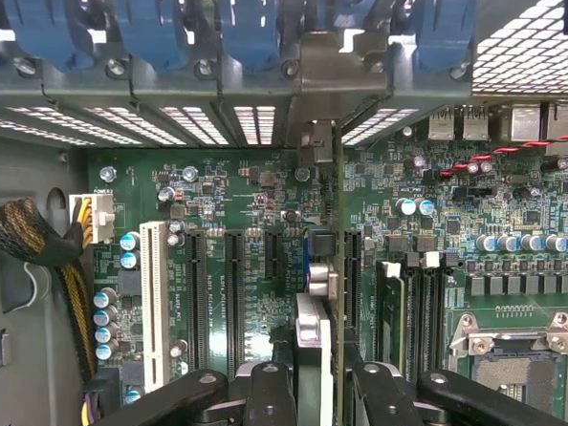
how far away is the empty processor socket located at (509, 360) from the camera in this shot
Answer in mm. I'd say 208 millimeters.
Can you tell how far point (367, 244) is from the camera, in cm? I'd estimate 20.2 centimeters.
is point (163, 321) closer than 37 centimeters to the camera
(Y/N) Y
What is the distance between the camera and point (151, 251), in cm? Close to 18.8 centimeters.
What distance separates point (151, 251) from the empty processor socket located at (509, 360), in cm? Close to 20.5 centimeters.
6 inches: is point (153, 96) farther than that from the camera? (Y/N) N
